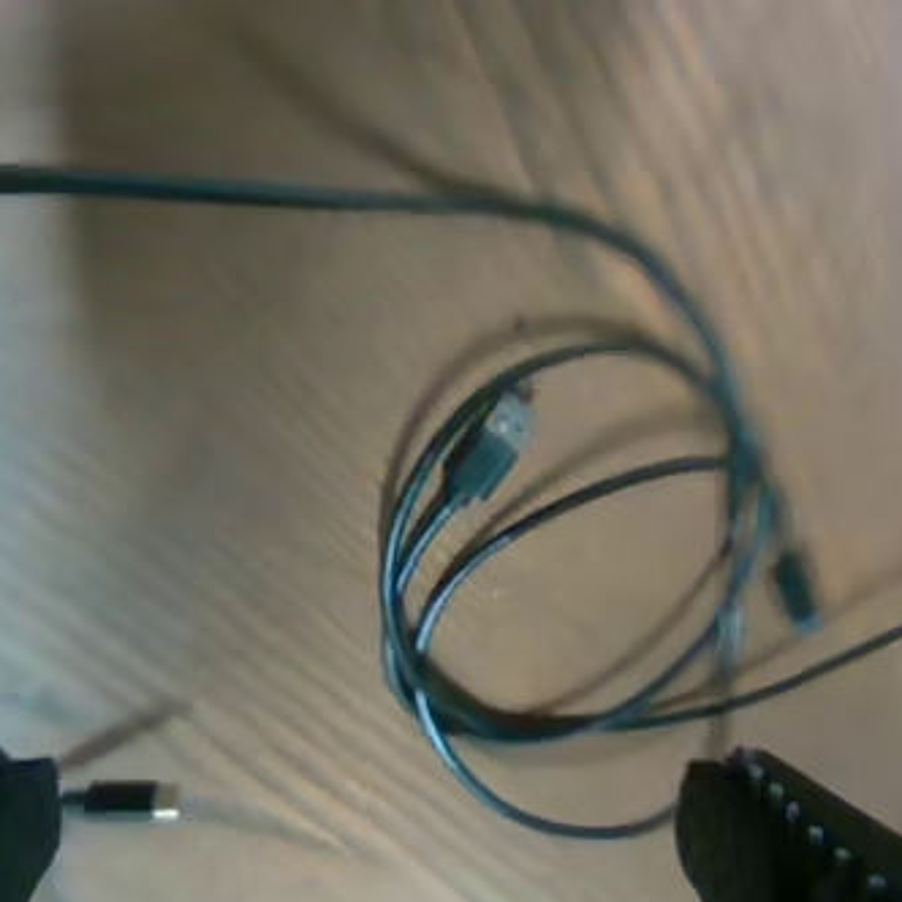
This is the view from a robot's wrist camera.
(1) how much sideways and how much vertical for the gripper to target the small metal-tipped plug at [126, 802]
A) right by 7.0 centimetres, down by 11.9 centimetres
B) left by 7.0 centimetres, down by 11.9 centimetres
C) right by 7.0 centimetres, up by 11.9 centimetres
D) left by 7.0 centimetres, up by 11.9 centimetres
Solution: B
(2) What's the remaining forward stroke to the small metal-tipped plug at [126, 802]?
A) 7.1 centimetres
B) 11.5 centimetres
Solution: B
